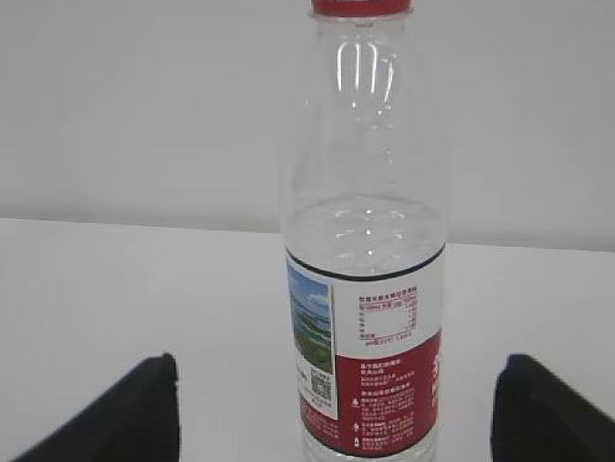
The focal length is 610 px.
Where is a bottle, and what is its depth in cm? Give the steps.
Pixel: (364, 201)
Opposite edges: (285, 239), (445, 239)
Size in the image = 445 - 285 = 160 px
Actual size: about 5.8 cm
Distance from the camera = focal length * actual size / size in the image = 610 * 5.8 / 160 = 22.1 cm
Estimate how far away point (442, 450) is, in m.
0.304
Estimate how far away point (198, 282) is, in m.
0.441
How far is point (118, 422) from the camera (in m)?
0.088
